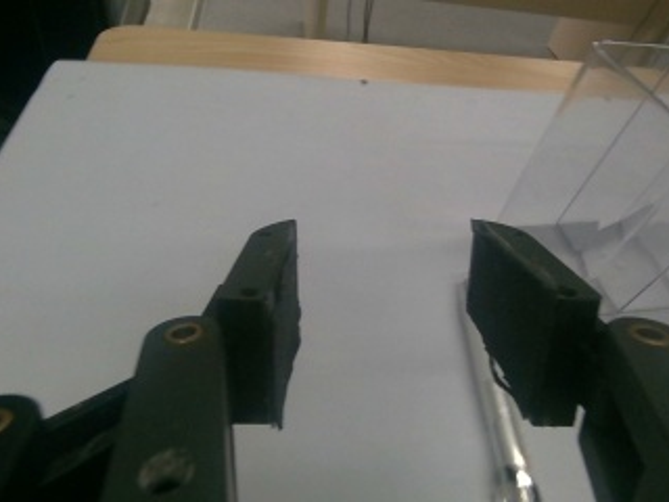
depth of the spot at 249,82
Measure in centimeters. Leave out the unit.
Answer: 30.8
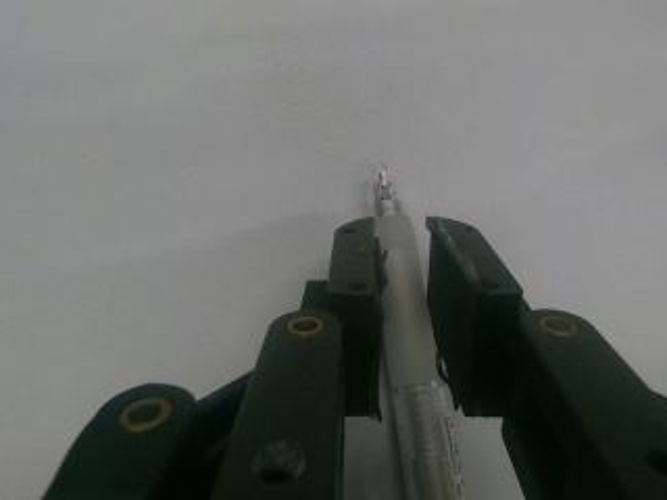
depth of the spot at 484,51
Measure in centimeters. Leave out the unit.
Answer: 13.6
